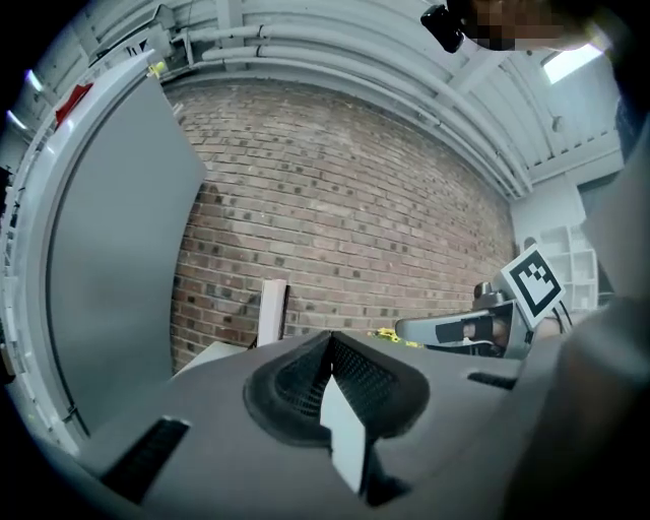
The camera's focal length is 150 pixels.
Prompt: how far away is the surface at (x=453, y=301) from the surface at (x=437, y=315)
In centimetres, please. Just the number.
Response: 19.7

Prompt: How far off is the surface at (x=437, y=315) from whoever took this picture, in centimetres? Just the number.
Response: 82.6

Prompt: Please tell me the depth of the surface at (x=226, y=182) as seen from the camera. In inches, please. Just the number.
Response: 24.3

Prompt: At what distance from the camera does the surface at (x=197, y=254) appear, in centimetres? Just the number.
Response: 55.9

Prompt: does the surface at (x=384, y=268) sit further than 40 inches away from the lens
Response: No

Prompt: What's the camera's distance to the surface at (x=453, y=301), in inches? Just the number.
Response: 34.5

